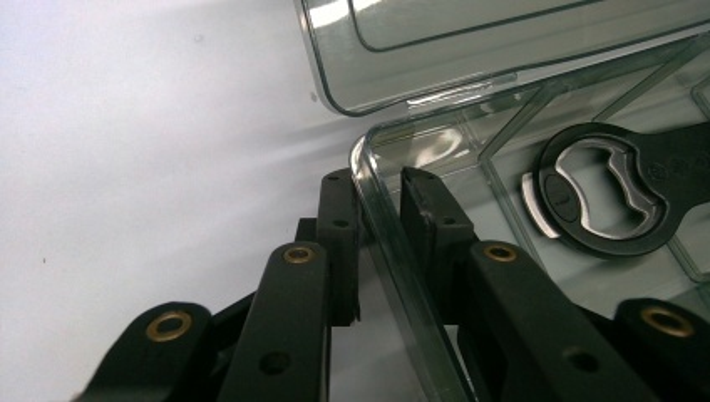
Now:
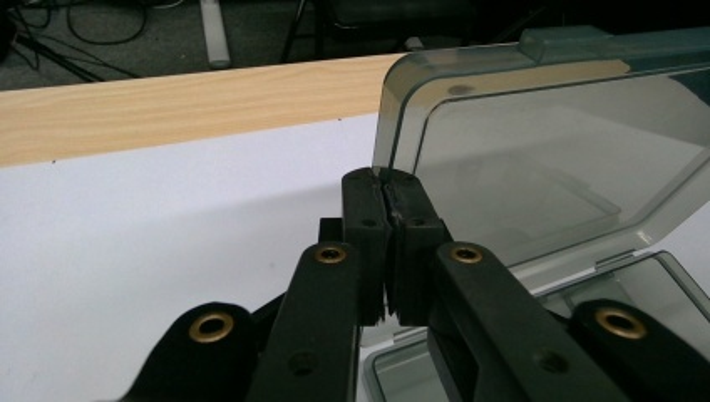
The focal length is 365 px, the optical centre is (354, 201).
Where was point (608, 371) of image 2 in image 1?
on the gripper
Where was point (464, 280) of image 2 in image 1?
on the gripper
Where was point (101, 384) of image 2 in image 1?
out of view
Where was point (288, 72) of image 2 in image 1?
out of view
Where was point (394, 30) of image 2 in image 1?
out of view
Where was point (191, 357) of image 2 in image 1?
on the gripper
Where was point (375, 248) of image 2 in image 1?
on the gripper
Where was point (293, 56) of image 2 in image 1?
out of view
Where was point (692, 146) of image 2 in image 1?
out of view
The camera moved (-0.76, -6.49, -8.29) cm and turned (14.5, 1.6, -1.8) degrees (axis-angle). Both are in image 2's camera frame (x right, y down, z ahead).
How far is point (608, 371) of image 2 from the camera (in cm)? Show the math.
In image 1: it moves with the camera, so can't triangulate
Estimated depth ≈ 5.4 cm
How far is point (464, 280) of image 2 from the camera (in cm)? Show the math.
In image 1: it moves with the camera, so can't triangulate
Estimated depth ≈ 6.6 cm
